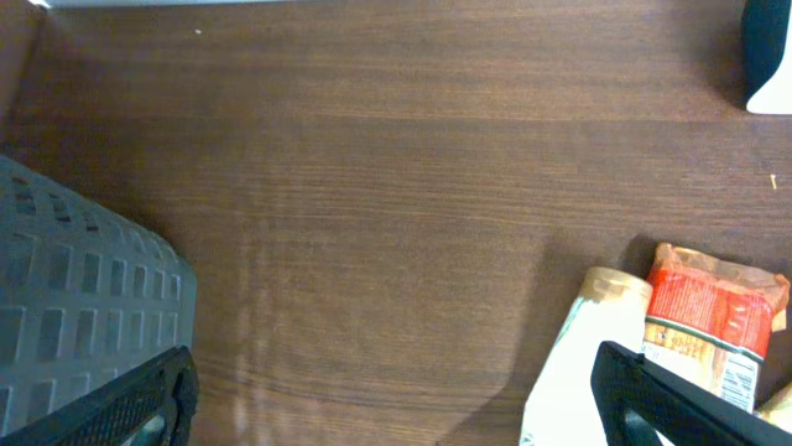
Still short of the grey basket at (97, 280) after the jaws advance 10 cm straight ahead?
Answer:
Yes
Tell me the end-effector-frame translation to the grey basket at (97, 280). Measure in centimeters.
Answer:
18.7 cm left, 6.8 cm down and 13.6 cm forward
